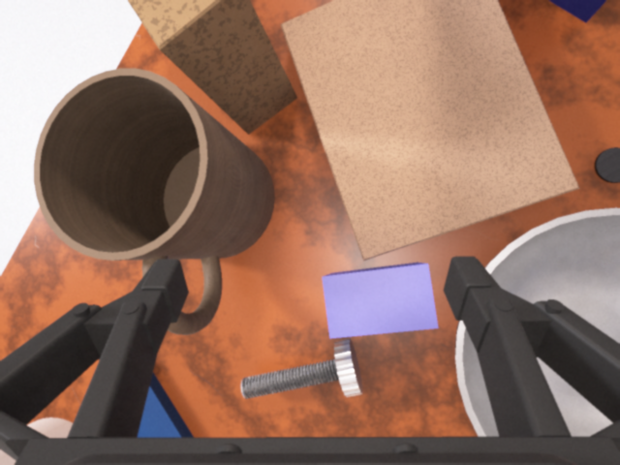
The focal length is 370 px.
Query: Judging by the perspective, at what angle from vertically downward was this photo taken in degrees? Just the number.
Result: 11
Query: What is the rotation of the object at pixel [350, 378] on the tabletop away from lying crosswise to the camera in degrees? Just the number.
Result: 14
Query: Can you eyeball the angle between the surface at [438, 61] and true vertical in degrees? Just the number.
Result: 90
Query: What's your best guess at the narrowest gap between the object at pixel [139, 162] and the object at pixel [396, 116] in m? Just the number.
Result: 0.037
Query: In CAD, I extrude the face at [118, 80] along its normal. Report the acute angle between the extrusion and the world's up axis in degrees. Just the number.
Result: 89
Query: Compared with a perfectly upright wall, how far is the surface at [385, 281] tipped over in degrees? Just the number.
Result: 90
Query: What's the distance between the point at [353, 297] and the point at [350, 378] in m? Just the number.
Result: 0.045
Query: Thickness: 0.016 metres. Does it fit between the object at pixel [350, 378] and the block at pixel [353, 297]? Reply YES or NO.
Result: NO
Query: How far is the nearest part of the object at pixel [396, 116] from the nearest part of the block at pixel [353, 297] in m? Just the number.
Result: 0.005
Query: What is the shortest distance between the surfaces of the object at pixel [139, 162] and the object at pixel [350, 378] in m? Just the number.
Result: 0.042
